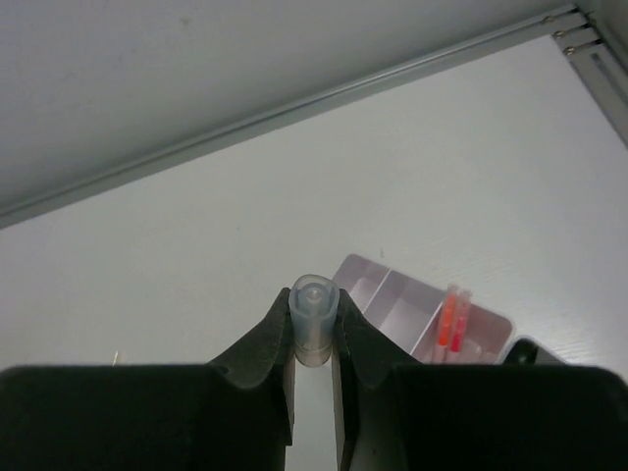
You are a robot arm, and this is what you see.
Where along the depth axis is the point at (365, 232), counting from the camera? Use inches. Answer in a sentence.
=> The camera is separated from the point at (365, 232) by 17 inches.
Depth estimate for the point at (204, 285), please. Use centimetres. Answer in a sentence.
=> The point at (204, 285) sits 46 centimetres from the camera.
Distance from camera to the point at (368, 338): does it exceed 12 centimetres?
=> no
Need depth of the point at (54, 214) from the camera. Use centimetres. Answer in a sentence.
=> In camera coordinates, the point at (54, 214) has a depth of 58 centimetres.
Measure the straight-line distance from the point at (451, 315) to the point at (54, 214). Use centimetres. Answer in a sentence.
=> The distance from the point at (451, 315) to the point at (54, 214) is 59 centimetres.
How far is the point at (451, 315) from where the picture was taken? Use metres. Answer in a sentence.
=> The point at (451, 315) sits 0.27 metres from the camera.
